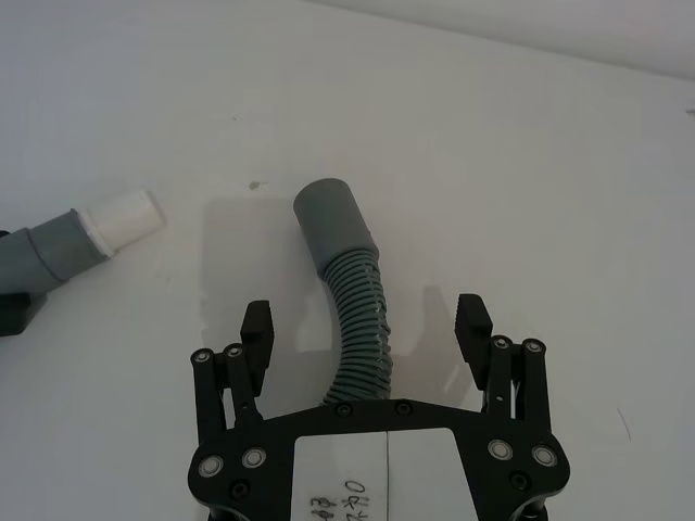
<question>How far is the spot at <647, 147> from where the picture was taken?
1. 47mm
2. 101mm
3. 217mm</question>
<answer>3</answer>
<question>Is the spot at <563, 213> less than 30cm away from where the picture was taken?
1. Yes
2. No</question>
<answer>1</answer>
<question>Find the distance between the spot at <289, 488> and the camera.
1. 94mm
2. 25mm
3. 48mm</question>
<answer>1</answer>
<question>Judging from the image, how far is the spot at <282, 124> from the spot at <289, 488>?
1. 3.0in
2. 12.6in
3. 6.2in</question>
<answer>3</answer>
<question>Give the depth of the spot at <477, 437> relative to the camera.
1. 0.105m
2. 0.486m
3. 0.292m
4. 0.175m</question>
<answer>1</answer>
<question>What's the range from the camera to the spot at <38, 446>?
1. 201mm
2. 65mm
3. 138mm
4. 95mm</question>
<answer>3</answer>
